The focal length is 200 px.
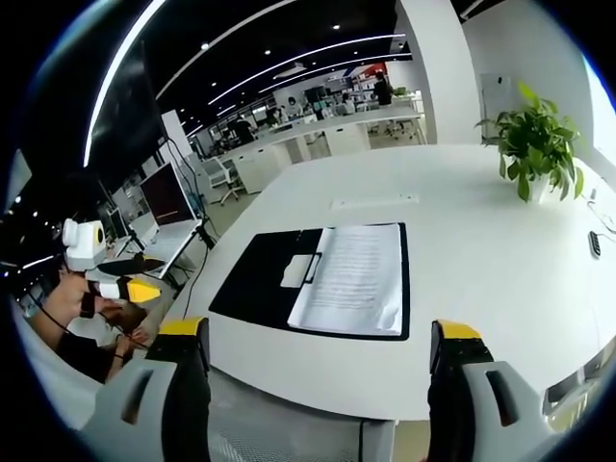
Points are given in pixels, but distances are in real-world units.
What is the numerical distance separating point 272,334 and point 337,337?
0.436ft

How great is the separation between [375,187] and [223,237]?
2.072ft

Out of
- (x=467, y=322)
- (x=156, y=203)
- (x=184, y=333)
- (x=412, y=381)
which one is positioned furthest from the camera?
(x=156, y=203)

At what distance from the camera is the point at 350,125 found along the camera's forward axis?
2.182 metres

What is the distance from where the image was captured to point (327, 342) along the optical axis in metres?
0.327

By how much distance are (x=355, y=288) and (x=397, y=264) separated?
0.351 ft

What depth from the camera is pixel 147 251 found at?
0.626m

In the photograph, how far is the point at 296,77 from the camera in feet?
15.364

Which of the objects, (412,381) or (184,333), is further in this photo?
(412,381)

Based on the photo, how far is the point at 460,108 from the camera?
1.782m

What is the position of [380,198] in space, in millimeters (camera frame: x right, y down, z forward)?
(213, -122, 643)

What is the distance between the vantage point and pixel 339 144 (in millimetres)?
2373

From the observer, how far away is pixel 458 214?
46.7 centimetres

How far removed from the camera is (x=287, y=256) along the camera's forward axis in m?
0.553

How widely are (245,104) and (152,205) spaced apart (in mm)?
5744

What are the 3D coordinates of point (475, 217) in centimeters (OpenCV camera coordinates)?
(44.0, -5.1, 43.2)

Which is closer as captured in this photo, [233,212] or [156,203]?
[156,203]

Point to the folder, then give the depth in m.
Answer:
(318, 280), 0.436 m
